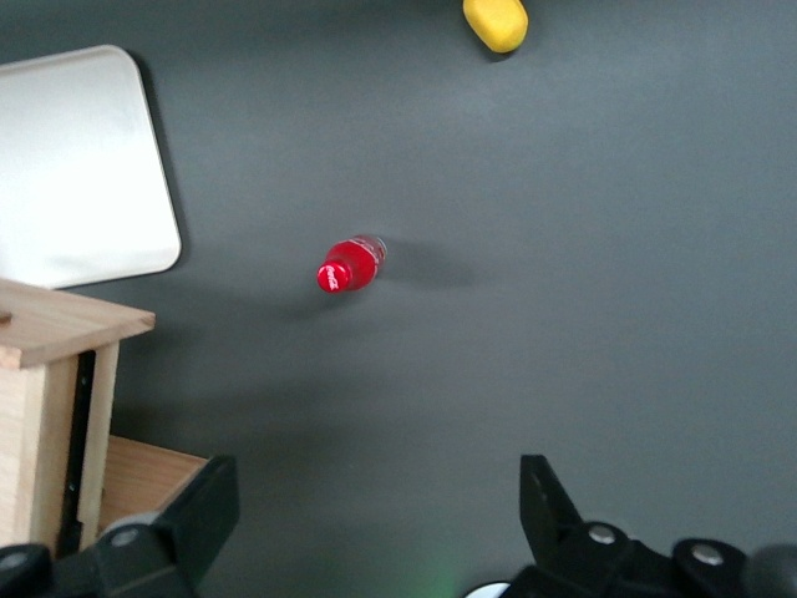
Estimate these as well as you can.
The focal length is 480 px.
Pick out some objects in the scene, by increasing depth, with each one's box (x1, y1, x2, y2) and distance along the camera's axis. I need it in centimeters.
- wooden drawer box: [0, 280, 204, 556]; 34.8 cm
- red bottle: [316, 235, 386, 293]; 43.5 cm
- white tray: [0, 46, 181, 288]; 60.2 cm

